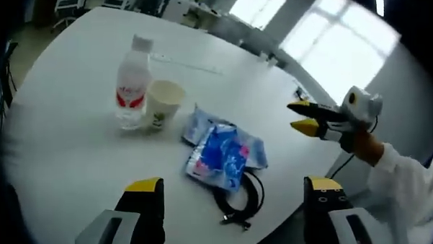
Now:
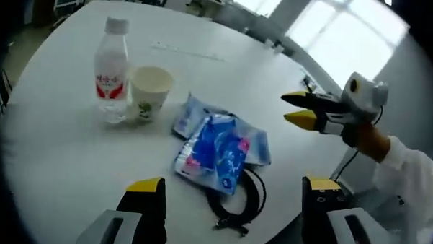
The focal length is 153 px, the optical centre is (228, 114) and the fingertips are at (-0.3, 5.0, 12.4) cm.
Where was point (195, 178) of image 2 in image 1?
[204, 178]
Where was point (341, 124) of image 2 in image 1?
[339, 132]
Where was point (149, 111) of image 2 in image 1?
[162, 120]
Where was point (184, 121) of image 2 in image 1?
[192, 130]
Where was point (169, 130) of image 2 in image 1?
[179, 137]
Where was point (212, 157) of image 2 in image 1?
[219, 160]
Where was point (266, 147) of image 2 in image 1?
[263, 153]
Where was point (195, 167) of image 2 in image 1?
[204, 169]
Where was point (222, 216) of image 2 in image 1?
[227, 212]
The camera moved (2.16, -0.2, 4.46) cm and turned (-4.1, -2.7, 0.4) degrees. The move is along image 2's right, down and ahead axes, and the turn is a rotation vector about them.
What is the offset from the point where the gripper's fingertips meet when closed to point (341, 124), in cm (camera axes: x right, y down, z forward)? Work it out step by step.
In image 1: (339, 132)
Lens distortion: too large to triangulate
Estimated depth ≈ 19.2 cm
Right of the camera ≈ 17.6 cm
Down from the camera ≈ 1.6 cm
From the fingertips = (right, down, depth) − fingertips = (17.6, 1.6, 19.2) − (-0.3, 5.0, 12.4) = (17.9, -3.4, 6.8) cm
Between the fingers? no
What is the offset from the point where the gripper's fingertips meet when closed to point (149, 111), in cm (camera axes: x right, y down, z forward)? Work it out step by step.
In image 1: (162, 120)
Lens distortion: too large to triangulate
Estimated depth ≈ 23.2 cm
Right of the camera ≈ -13.2 cm
Down from the camera ≈ -0.4 cm
From the fingertips = (right, down, depth) − fingertips = (-13.2, -0.4, 23.2) − (-0.3, 5.0, 12.4) = (-12.9, -5.4, 10.8) cm
Between the fingers? no
